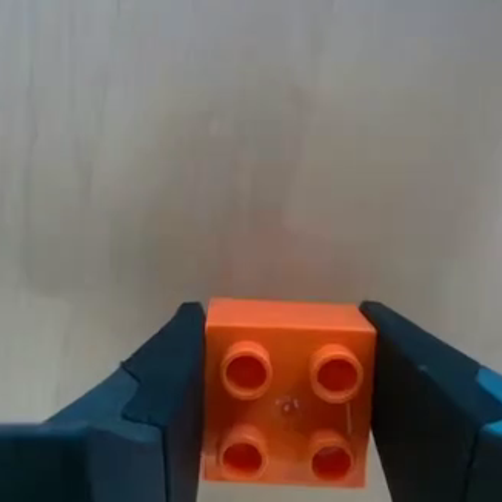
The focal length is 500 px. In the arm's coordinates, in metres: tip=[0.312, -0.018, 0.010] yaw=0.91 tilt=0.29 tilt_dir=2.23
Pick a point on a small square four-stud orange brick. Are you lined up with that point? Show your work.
Small square four-stud orange brick: pixel (290, 391)
Going straight down, the gripper lands at: (282, 333)
Error right in the image: about -0.002 m
Error up in the image: about -0.005 m
Image right, in the arm's axes = (cos(yaw), sin(yaw)) = (cos(0.91), sin(0.91)) = (0.614, 0.790)
Image up, in the arm's axes = (-sin(yaw), cos(yaw)) = (-0.790, 0.614)
Move = error right * image right + error up * image up = -0.002 * (0.614, 0.790) + (-0.005) * (-0.790, 0.614) = (0.003, -0.005) m
New position = tip + move = (0.312, -0.018) + (0.003, -0.005) = (0.315, -0.023) m
Distance to move = sqrt(0.003^2 + (-0.005)^2) = 0.006 m
Lined up (within 0.02 m)? 0.006 < 0.02, so yes
